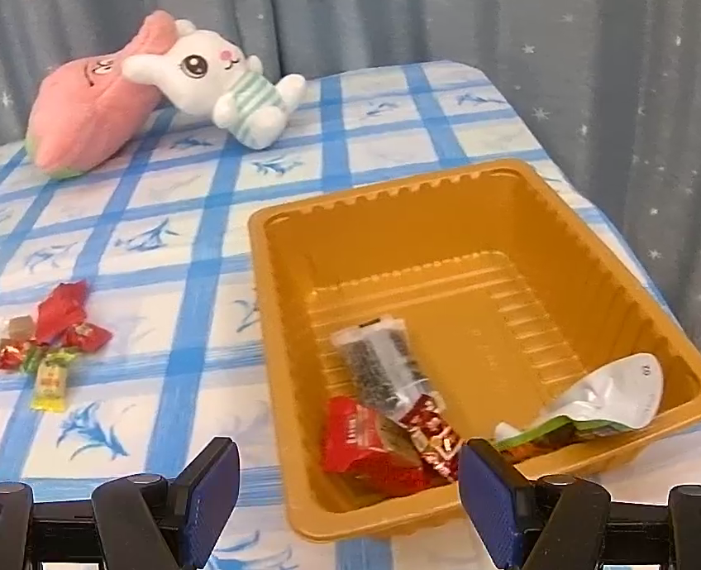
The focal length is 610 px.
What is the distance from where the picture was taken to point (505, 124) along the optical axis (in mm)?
639

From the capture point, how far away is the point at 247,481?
331 mm

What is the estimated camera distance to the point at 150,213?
584 mm

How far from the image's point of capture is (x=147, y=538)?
2.92 inches

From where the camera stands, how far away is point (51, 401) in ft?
1.289

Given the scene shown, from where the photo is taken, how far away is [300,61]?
34.14 inches

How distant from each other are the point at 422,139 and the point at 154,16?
323 mm

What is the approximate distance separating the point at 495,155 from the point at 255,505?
1.350 ft

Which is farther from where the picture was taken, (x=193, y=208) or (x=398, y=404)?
(x=193, y=208)

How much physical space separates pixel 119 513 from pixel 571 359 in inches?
13.36

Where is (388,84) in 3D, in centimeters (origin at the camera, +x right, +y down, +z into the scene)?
(5.0, -26.0, 77.6)

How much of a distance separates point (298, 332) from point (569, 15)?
721mm

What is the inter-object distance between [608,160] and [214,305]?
0.834m

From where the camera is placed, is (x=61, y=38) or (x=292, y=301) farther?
(x=61, y=38)

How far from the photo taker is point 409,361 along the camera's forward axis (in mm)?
358

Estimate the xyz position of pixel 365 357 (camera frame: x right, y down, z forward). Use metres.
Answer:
(0.009, 0.043, 0.365)

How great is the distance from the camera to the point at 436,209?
451 mm

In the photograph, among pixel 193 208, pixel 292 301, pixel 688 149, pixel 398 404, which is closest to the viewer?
pixel 398 404

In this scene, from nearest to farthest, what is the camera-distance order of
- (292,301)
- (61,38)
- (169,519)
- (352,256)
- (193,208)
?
(169,519) → (292,301) → (352,256) → (193,208) → (61,38)

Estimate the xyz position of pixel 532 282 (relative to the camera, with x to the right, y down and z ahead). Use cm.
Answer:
(12.9, -0.2, 42.7)

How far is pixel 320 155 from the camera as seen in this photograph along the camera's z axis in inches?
24.96

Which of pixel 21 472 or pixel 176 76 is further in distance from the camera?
pixel 176 76
